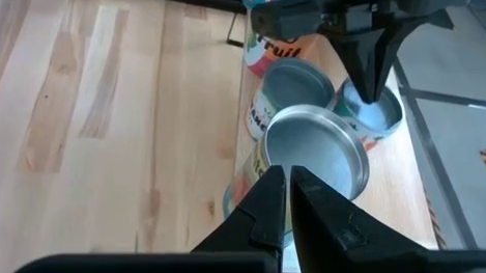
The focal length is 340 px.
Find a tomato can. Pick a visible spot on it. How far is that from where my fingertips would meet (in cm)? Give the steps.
Where the fingertips would meet: pixel (294, 186), depth ≈ 10.9 cm
Tomato can: pixel (295, 83), depth ≈ 28.5 cm
Ahead = object depth − fingertip depth = 28.5 − 10.9 = 17.6 cm
Right of the fingertips ≈ 1.8 cm
Down from the fingertips ≈ -5.7 cm
Total distance = √(ahead² + right² + down²) = √(17.6² + 1.8² + (-5.7)²) = 18.6 cm
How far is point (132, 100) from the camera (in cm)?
45.5
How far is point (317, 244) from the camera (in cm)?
7.4
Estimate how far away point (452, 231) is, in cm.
159.1
